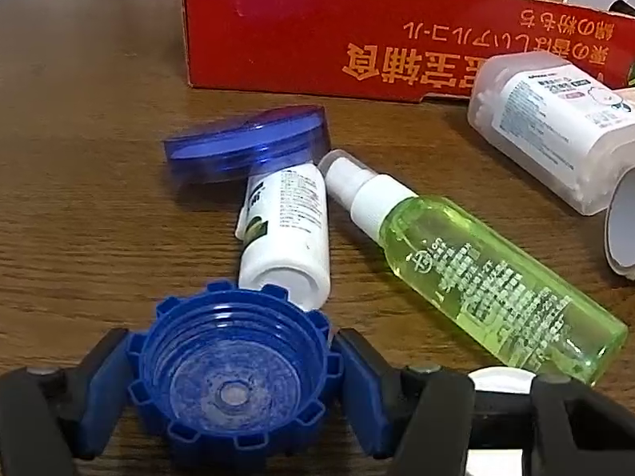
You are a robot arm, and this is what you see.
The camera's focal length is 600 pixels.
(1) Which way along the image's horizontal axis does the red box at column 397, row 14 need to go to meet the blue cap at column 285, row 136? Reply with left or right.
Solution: left
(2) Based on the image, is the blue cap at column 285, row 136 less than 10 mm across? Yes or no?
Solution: no
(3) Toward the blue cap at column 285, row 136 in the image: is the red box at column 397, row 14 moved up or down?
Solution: down
